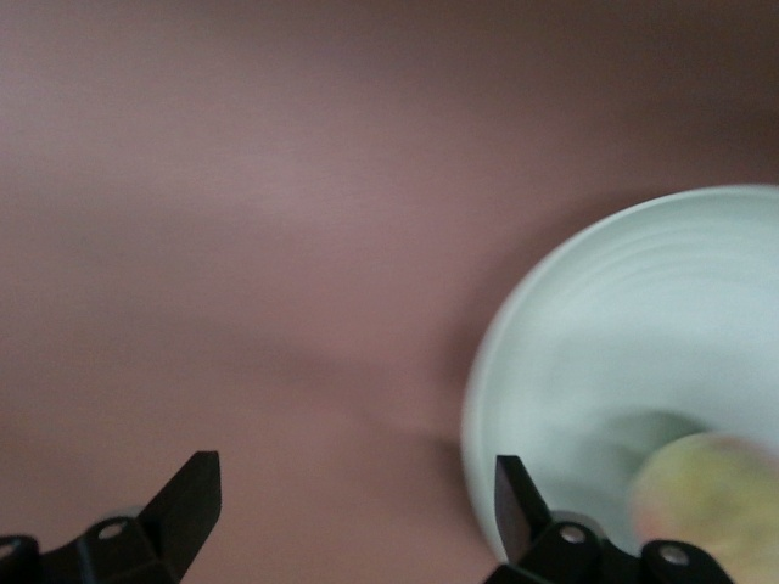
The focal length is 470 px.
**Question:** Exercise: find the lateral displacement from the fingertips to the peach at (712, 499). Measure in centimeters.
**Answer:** right 15.1

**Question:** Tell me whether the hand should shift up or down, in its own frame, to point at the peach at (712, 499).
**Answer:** down

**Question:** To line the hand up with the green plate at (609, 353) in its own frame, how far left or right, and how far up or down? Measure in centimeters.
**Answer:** right 12.0; up 2.1

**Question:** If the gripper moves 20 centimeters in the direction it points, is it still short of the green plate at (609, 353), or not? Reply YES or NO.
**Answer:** NO

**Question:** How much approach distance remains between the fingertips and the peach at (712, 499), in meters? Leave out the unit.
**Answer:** 0.034

